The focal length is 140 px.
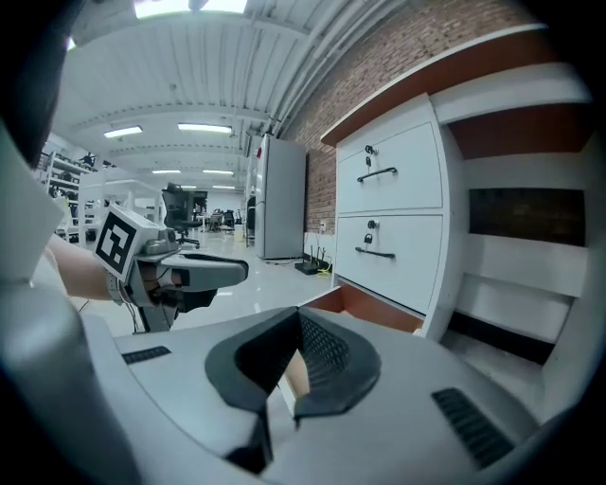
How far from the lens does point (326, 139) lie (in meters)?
0.431

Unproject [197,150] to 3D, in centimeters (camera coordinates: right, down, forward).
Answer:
(-328.7, -275.7, 355.0)

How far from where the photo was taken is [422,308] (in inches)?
8.14

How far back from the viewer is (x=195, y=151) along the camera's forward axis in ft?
11.587

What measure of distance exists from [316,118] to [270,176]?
1.030 m

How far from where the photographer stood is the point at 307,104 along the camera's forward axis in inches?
70.80

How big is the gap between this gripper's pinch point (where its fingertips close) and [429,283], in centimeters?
26.3

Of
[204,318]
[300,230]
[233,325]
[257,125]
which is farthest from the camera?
[257,125]

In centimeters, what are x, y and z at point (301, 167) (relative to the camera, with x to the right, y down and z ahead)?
(1.2, -88.7, 171.9)

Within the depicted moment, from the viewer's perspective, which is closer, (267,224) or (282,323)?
(282,323)

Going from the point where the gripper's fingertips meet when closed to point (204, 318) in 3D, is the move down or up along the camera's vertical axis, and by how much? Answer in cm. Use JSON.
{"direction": "down", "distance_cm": 30.6}

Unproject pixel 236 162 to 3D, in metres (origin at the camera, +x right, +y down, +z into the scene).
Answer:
(-2.341, -2.700, 4.607)

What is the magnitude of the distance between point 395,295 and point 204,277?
348 mm

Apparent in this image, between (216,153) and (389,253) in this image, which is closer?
(389,253)

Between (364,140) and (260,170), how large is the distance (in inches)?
61.79

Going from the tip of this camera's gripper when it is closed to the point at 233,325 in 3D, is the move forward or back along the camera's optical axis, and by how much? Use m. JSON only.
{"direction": "back", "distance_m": 0.032}

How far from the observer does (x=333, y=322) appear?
0.274 feet

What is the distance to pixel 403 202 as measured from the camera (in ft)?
0.831

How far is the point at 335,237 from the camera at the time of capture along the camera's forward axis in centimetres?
46.8

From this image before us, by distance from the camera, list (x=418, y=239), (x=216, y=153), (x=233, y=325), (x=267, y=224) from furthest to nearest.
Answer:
(x=216, y=153)
(x=267, y=224)
(x=418, y=239)
(x=233, y=325)

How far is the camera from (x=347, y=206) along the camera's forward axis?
16.13 inches

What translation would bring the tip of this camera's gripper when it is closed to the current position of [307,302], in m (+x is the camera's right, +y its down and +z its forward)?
(0.027, 0.151, 0.310)

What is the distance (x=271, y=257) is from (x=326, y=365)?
5.370 ft

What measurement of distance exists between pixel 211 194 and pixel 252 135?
123.31 inches

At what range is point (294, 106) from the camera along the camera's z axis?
6.604ft

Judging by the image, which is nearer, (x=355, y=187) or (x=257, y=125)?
(x=355, y=187)

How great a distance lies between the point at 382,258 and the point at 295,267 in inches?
44.09
